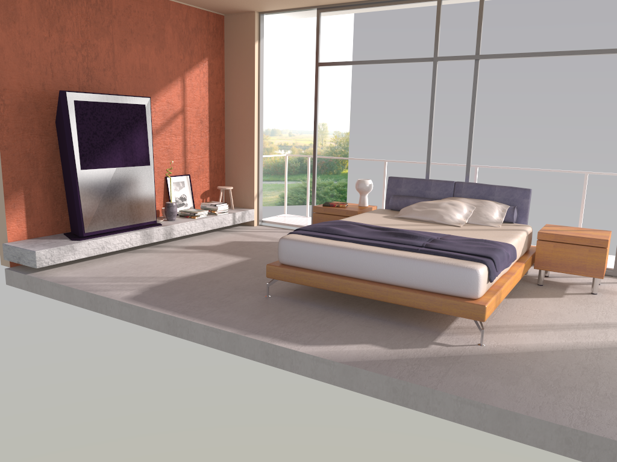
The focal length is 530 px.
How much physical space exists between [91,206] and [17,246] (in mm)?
840

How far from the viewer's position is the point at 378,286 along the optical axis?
14.1 ft

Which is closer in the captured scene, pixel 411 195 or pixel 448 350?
pixel 448 350

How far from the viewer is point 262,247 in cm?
689

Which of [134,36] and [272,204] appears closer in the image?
[134,36]

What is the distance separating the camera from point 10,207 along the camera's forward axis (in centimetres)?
560

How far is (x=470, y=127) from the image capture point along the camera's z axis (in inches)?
255

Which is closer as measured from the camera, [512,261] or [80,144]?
[512,261]

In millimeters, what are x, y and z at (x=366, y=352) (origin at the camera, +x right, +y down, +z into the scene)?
(409, 854, 3758)

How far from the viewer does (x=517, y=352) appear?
381 centimetres

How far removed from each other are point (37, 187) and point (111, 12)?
2.27 m

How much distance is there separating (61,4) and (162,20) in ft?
4.79

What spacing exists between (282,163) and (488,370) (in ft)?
74.7

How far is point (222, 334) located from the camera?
411 cm

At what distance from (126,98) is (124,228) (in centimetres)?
152

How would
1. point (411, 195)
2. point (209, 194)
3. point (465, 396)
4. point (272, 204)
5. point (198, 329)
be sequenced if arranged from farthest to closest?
point (272, 204) > point (209, 194) > point (411, 195) > point (198, 329) > point (465, 396)

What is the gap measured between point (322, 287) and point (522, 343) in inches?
64.0

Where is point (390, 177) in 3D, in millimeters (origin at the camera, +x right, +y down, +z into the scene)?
(1017, -664, 6656)

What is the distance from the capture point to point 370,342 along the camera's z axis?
12.9 ft

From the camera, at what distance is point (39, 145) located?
5781mm

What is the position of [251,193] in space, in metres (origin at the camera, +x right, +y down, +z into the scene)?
(-0.88, -0.58, 8.23)

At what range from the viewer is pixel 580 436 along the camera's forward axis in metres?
2.84

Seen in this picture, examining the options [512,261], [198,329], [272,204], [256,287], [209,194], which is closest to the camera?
[198,329]
